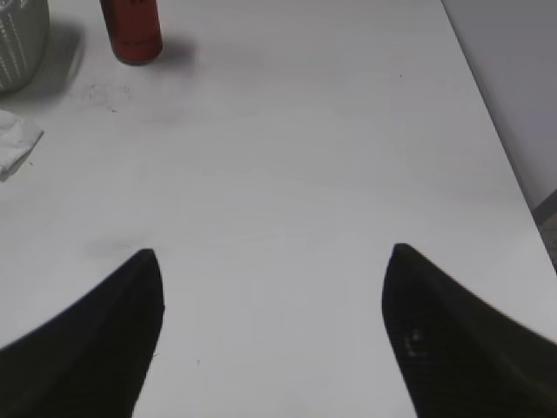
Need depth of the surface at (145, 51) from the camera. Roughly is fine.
47cm from the camera.
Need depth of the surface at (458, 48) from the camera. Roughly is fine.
56cm from the camera.
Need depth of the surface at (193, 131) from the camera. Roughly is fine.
43cm from the camera.
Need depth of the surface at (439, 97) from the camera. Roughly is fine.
50cm from the camera.
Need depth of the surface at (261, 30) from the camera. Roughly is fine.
53cm from the camera.
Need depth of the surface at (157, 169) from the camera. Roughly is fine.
40cm from the camera.
